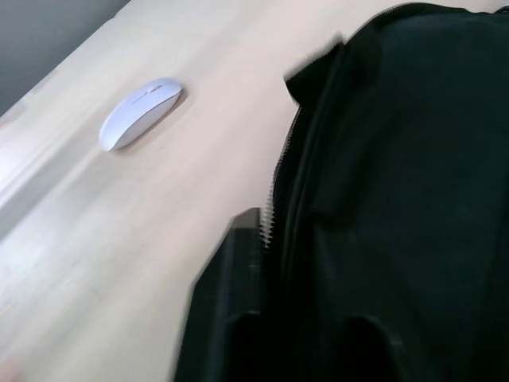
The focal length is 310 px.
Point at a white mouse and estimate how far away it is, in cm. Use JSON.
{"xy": [139, 114], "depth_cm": 32.6}
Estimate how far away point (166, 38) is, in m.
0.423
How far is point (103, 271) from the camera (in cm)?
23.0
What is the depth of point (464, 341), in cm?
11.8
